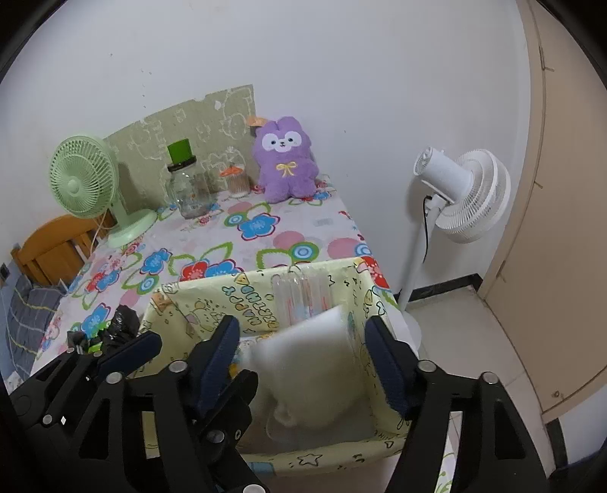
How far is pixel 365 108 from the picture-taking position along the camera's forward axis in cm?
51.9

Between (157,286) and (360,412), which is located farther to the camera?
(157,286)

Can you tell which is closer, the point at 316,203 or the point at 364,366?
the point at 364,366

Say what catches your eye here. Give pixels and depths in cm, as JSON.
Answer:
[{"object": "white floor fan", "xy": [463, 193], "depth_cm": 48.7}]

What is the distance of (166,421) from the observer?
4.7 cm

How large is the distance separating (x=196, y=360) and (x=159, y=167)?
2.188 feet

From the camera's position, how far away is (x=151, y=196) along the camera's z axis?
1.941 feet

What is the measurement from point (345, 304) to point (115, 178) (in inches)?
21.09

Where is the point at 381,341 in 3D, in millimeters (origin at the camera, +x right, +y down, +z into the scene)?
(34, 34, 91)

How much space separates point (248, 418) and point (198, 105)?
25.51 inches

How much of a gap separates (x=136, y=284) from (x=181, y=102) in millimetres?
462

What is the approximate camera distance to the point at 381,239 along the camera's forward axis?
0.809 m

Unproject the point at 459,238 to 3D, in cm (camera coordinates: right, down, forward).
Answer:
(42.5, -5.9, 52.5)

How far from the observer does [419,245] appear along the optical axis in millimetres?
743

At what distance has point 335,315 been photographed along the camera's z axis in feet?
0.517

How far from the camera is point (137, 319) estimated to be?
261 millimetres

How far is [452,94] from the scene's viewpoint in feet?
1.561

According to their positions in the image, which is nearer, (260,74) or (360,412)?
(360,412)
